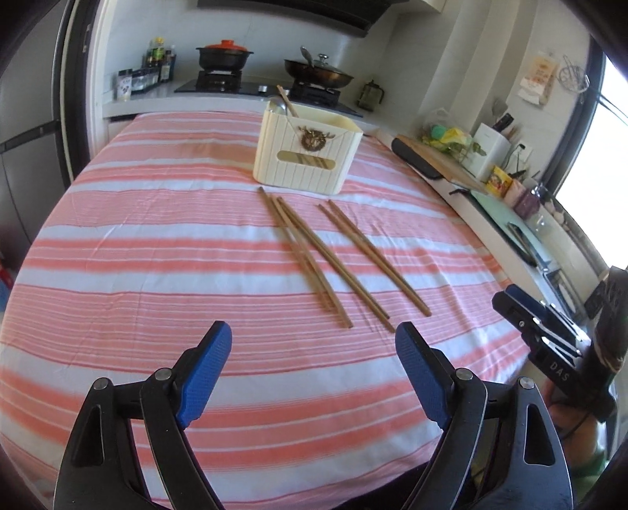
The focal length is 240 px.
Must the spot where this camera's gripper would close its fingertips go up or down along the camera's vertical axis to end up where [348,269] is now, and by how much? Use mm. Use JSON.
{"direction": "up", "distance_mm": 22}

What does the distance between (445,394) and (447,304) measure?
29.2 centimetres

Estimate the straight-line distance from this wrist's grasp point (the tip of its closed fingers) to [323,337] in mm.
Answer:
104

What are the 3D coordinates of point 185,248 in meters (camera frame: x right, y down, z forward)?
(-0.145, -0.013, 0.253)

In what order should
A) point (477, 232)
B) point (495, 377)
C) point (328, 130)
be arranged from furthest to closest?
1. point (477, 232)
2. point (328, 130)
3. point (495, 377)

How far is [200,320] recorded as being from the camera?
0.201 m

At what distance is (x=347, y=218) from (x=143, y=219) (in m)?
0.301

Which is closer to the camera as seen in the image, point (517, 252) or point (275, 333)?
point (275, 333)

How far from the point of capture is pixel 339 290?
274 mm

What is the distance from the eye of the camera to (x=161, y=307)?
0.642ft

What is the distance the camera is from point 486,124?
2.588 feet

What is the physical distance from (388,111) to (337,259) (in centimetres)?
116.0

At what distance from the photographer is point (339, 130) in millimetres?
332

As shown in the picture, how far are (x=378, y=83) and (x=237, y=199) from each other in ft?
4.262

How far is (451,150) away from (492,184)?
241mm

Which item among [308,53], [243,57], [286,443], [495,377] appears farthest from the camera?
[243,57]

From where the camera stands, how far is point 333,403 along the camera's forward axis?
0.588 feet

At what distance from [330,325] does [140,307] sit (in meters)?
0.191

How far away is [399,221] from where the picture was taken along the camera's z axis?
0.429 m

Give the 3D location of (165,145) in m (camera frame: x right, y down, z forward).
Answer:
(-0.313, -0.245, 0.408)

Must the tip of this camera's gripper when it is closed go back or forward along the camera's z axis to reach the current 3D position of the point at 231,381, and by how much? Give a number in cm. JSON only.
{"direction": "forward", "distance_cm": 4.1}

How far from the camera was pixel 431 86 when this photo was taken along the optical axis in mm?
788

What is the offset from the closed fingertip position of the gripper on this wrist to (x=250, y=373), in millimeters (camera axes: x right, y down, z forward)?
(-51, 60, 51)

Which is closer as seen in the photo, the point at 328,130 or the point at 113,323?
the point at 113,323

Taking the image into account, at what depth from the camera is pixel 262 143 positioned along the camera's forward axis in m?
0.344

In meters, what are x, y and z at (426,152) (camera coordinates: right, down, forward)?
(0.384, -0.360, 0.687)

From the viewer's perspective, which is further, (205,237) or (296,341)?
(205,237)
